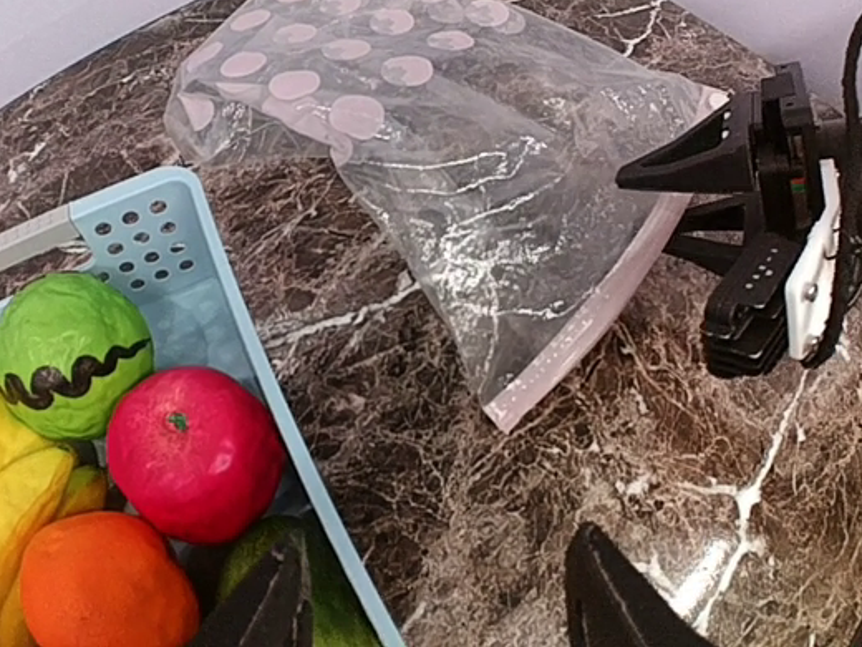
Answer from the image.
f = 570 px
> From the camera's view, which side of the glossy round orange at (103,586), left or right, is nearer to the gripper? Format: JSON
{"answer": "right"}
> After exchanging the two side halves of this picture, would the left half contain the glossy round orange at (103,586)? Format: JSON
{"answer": "no"}
